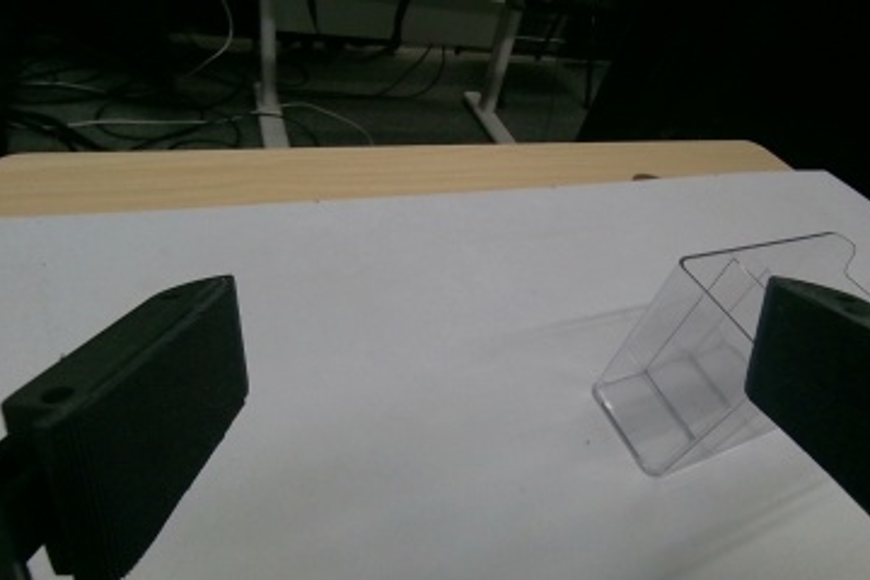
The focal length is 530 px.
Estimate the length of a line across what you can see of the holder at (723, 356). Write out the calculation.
True size ≈ 15.4 cm
Opposite edges: (633, 456), (817, 234)
Size in pixels = √((817 - 633)² + (456 - 234)²) = 288 px
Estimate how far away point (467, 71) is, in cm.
215.5
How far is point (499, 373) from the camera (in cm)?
30.0
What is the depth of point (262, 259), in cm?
32.0
